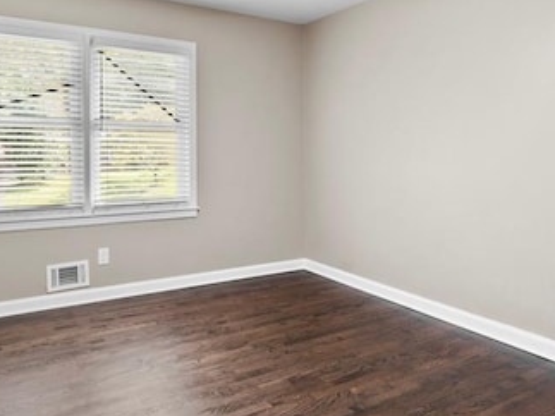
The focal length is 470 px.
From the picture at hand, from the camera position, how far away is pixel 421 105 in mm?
3689

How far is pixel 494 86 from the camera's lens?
3.19 m

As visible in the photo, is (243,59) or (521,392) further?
(243,59)

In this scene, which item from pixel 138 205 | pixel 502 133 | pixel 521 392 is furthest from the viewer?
pixel 138 205

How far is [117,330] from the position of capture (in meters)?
3.17

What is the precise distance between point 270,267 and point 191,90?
1921 mm

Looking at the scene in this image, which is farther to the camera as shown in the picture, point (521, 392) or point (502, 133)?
point (502, 133)

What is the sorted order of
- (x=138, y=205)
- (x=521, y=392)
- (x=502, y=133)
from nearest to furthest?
(x=521, y=392) → (x=502, y=133) → (x=138, y=205)

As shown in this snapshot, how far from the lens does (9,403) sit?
7.37ft

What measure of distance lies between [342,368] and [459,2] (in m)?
2.61

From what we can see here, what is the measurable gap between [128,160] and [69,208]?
61 cm

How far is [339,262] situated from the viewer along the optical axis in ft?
15.0

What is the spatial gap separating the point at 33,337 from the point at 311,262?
9.02ft

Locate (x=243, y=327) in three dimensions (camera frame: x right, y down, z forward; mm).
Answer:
(-258, 823, 3325)

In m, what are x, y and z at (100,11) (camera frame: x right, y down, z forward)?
(-1.46, -1.61, 3.58)

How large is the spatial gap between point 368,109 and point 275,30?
130cm

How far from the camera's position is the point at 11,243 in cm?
338

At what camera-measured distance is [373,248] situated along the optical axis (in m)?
4.20

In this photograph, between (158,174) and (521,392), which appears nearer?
(521,392)

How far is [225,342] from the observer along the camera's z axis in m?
3.05

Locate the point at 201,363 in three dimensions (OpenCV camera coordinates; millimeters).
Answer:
(-453, 891, 2751)

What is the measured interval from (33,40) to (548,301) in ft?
13.0

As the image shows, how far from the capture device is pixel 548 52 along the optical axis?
288 centimetres
